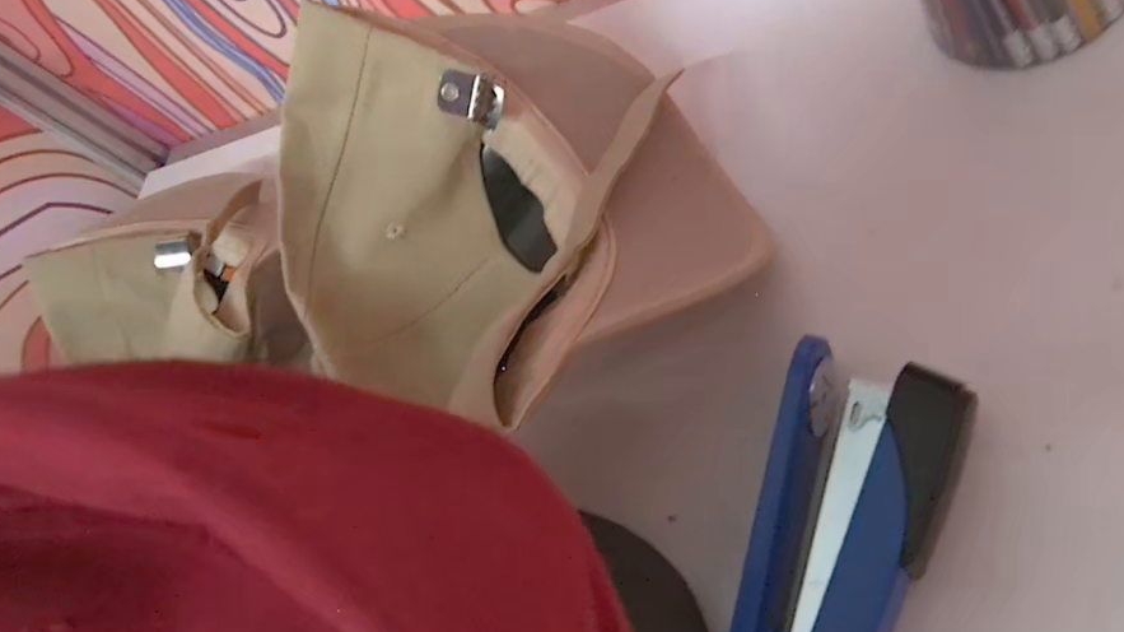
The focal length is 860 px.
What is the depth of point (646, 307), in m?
0.324
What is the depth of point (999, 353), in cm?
31.7
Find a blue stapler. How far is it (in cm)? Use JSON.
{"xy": [864, 459], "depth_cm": 30.6}
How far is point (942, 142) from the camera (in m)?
0.367
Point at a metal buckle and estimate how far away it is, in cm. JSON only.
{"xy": [465, 92], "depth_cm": 39.2}
